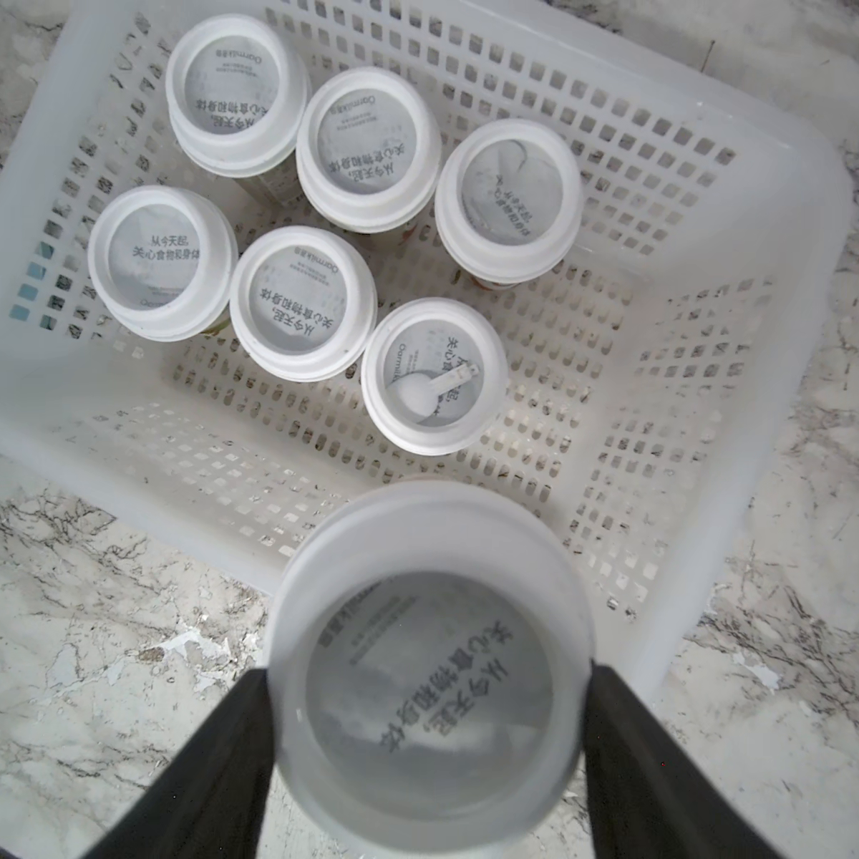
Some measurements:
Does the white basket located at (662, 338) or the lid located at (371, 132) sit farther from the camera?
white basket
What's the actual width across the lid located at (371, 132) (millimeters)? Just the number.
66
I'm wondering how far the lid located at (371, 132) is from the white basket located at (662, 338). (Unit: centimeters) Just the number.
19.0
